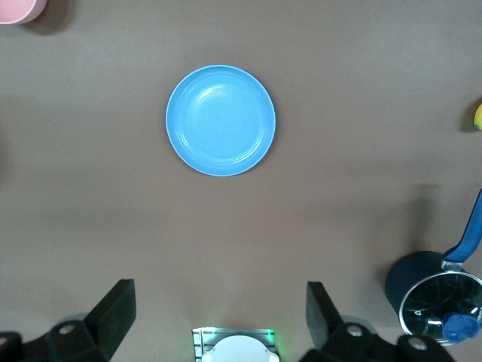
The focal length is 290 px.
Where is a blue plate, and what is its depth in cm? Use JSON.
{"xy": [220, 115], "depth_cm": 53.8}
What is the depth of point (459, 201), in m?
0.574
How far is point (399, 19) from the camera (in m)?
0.488
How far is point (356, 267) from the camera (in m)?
0.623
